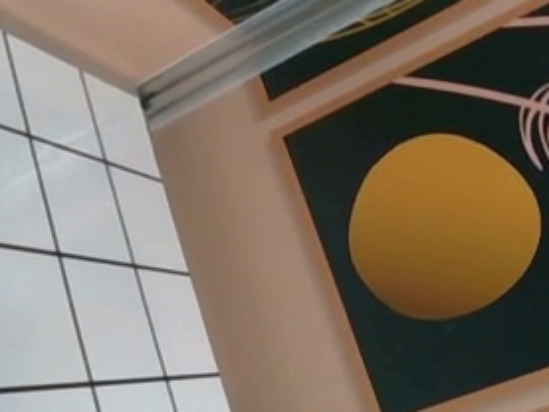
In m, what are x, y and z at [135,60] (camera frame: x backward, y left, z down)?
(-0.825, 0.146, -0.152)

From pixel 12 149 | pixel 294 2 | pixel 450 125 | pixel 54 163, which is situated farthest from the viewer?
pixel 294 2

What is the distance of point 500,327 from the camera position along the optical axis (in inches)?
28.17

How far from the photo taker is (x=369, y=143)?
2.605ft

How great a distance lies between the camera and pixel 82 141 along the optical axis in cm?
67.3

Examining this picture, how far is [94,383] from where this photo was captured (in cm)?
55.1

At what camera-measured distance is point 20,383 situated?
1.592 ft

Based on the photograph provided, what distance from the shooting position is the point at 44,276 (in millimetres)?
552

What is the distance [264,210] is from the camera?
0.824m

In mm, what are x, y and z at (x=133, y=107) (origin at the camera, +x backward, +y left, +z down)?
(-794, 142, -99)

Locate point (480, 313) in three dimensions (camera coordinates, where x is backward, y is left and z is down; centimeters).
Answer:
(-72.4, -18.9, 10.0)

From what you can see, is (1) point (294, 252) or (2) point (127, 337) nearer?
(2) point (127, 337)

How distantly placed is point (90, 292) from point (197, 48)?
0.348 m

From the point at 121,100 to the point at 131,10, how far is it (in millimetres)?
87

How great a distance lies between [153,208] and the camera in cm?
74.3

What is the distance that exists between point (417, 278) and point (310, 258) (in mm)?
110

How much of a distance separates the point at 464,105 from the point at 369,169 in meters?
0.109

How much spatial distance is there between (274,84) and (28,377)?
45.5 centimetres

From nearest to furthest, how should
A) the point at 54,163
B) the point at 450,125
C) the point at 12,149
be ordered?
the point at 12,149
the point at 54,163
the point at 450,125

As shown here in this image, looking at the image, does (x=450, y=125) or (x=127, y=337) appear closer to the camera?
(x=127, y=337)

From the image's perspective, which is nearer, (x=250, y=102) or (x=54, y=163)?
(x=54, y=163)

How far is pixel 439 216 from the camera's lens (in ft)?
2.473
